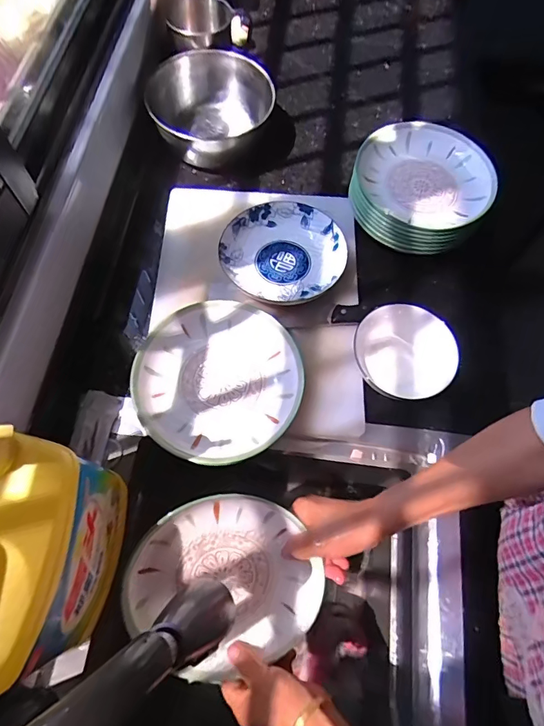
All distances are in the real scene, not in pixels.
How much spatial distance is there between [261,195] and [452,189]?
295 millimetres

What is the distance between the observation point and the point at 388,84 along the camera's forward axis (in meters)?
0.83

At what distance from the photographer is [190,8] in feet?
2.40

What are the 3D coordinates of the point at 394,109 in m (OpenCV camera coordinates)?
(0.227, -0.471, 0.804)

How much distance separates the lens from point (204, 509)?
17.93 inches

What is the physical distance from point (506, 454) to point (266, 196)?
1.691 feet

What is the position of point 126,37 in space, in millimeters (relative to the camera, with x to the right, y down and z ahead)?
(-216, -483, 642)

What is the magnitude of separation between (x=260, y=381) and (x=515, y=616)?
0.34 m

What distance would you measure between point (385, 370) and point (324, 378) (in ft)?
0.29

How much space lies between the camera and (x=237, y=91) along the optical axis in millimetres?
783

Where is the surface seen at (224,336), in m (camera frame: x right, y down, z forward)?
(-0.063, -0.034, 0.572)

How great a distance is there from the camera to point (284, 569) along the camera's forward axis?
483 mm

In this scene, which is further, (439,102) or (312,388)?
(439,102)

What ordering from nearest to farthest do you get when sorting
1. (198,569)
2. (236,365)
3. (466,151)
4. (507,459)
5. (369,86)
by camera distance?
(507,459) < (198,569) < (236,365) < (466,151) < (369,86)

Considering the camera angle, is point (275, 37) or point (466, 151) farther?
point (275, 37)

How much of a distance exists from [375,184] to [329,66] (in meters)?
0.38

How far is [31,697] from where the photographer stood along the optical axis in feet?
1.44

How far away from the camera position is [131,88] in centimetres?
66.3

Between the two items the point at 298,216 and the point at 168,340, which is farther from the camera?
the point at 298,216

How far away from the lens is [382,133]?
2.183 ft

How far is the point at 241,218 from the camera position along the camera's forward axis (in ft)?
2.14

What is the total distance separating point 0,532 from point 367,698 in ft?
1.86

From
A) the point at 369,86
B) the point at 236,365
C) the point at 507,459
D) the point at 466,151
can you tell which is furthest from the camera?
the point at 369,86
